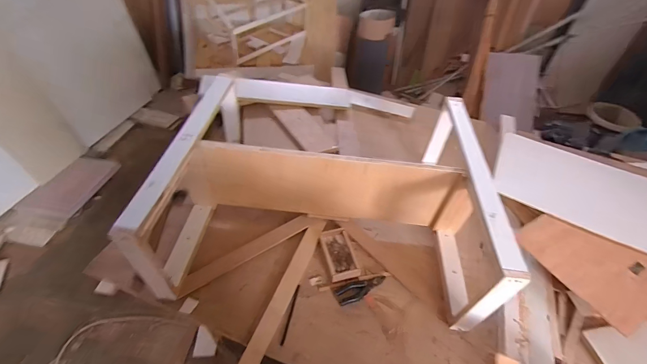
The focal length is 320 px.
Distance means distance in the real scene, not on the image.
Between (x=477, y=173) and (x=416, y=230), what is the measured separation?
272mm

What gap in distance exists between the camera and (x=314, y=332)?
759 mm

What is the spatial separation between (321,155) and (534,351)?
2.245 ft

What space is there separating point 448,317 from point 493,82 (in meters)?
1.986

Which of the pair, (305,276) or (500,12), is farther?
(500,12)

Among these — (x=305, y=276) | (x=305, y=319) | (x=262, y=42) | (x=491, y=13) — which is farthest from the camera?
(x=491, y=13)

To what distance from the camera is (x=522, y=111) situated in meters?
2.273

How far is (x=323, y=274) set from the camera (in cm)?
87.1

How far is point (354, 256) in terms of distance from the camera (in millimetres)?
885

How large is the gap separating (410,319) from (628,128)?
7.272ft

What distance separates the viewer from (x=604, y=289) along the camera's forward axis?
78.0cm

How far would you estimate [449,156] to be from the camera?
105.4cm

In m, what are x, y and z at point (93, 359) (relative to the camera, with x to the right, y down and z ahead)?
(-0.890, 0.689, 1.225)

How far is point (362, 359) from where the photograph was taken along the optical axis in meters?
0.727

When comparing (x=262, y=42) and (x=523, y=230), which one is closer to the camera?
(x=523, y=230)

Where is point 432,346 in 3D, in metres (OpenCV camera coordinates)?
(0.261, 0.392, 0.754)

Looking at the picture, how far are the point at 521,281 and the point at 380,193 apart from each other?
0.380m

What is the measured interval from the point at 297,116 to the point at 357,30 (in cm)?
144.9

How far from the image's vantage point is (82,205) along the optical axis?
1.650 m

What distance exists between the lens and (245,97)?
1.210 m

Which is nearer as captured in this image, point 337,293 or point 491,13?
point 337,293

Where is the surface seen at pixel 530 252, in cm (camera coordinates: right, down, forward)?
(57.5, 19.7, 87.8)

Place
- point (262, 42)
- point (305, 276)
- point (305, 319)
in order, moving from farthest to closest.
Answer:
1. point (262, 42)
2. point (305, 276)
3. point (305, 319)
